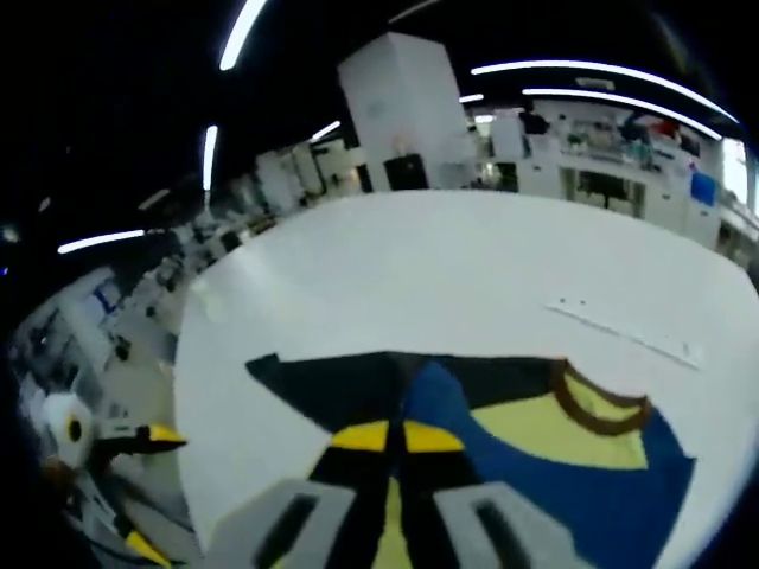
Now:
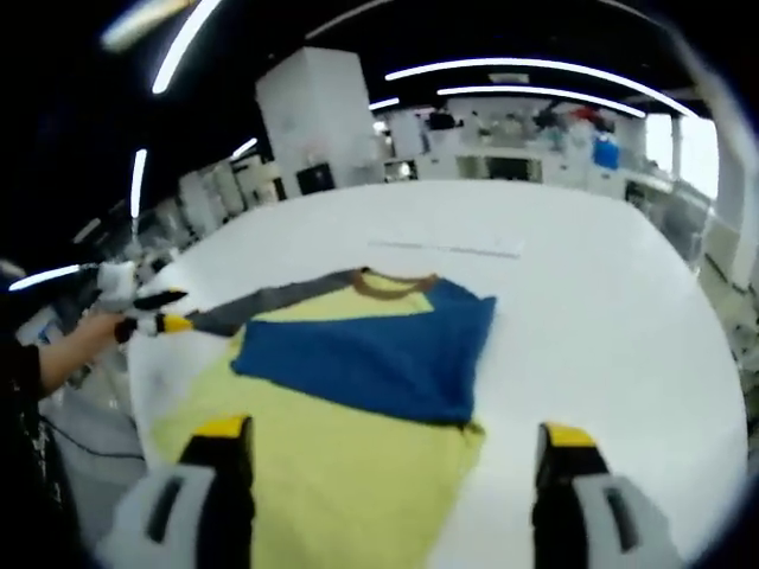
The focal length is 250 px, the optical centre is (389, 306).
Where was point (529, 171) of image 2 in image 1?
[625, 190]
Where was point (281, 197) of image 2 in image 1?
[366, 186]
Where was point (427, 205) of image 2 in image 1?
[584, 245]
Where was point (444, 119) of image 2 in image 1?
[538, 121]
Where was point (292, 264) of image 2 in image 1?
[431, 313]
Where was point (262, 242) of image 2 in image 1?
[366, 252]
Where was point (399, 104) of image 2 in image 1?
[482, 100]
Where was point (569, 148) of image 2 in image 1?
[670, 175]
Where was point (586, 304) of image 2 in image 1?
out of view
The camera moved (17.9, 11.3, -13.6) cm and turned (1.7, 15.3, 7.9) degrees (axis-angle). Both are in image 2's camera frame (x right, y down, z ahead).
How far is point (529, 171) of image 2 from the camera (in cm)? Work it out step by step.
Same point in image 1: (625, 190)
Lens distortion: too large to triangulate
Depth ≈ 239.2 cm
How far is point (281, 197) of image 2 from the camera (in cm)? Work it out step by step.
Same point in image 1: (366, 186)
Lens distortion: too large to triangulate
Depth ≈ 293.6 cm
